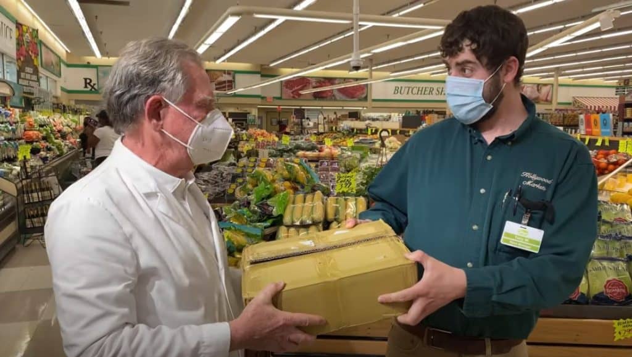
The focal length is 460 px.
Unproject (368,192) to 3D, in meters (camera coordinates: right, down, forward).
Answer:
(0.23, 0.06, 2.03)

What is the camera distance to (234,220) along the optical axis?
3109 millimetres

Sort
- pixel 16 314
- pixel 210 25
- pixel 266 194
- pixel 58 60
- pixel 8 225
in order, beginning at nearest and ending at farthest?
pixel 266 194 → pixel 16 314 → pixel 8 225 → pixel 210 25 → pixel 58 60

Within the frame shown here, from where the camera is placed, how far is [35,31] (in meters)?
11.8

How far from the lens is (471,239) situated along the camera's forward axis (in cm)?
154

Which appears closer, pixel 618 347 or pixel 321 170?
pixel 618 347

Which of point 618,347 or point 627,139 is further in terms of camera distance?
point 627,139

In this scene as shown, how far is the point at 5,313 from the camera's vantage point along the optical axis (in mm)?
4516

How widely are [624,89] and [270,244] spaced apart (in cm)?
1296

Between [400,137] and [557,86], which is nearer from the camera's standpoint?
[400,137]

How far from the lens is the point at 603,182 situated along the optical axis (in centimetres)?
448

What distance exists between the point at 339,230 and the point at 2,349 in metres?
3.67

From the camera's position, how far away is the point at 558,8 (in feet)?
36.8

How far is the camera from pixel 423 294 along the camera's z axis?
50.1 inches

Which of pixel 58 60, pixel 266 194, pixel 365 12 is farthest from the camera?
pixel 58 60

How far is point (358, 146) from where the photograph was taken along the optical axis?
6945 millimetres

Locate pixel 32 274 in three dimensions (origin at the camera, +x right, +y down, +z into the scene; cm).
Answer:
(-337, 114, 552)

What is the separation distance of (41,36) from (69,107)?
2.65m

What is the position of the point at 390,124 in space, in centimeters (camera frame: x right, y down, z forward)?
(228, -165, 1421)

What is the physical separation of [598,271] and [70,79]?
22096 millimetres

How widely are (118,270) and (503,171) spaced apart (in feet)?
3.98

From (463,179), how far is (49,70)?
54.9 ft

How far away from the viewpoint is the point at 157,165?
1.46 metres
